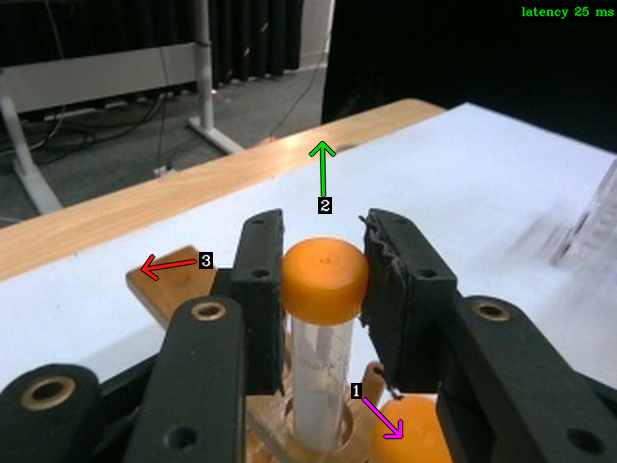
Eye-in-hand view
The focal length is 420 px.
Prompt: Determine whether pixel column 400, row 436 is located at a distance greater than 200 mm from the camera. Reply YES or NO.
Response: NO

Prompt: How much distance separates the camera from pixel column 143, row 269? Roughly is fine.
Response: 189 mm

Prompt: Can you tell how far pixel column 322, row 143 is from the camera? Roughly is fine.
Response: 556 mm

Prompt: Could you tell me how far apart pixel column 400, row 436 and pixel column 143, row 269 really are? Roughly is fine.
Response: 138 mm

